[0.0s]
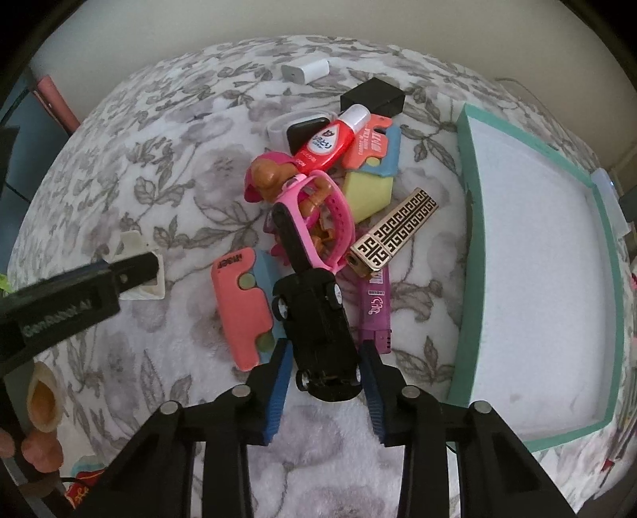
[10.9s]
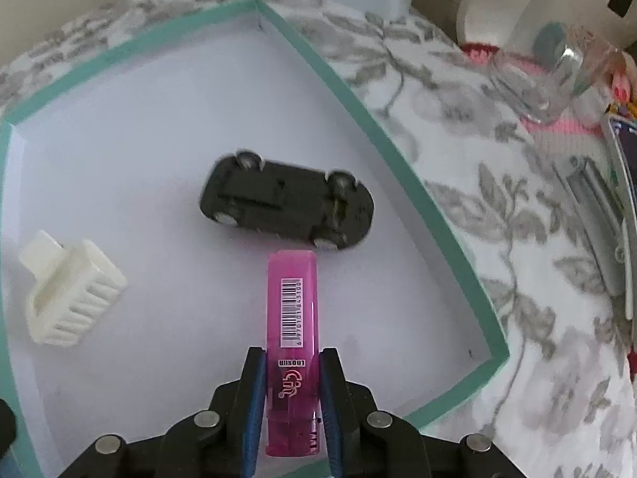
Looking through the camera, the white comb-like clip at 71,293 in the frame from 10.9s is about 0.119 metres away.
